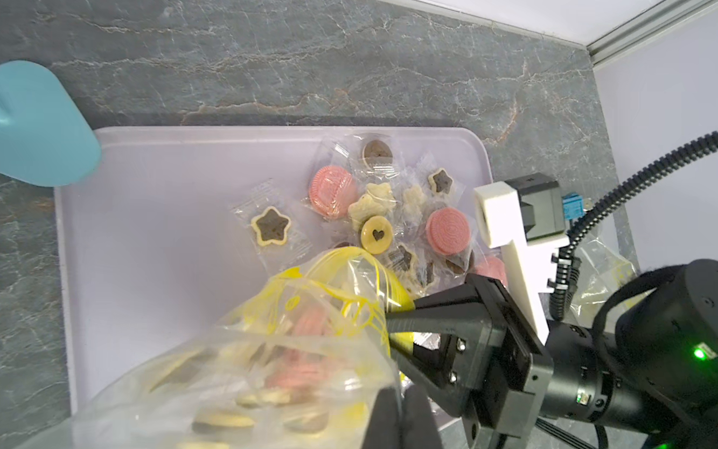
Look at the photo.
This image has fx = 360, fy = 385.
measured depth of the spot at pixel 415,233 (inches): 14.0
Euclidean the lilac tray at pixel 139,220–the spot at pixel 424,147 (inches): 10.2
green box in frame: No
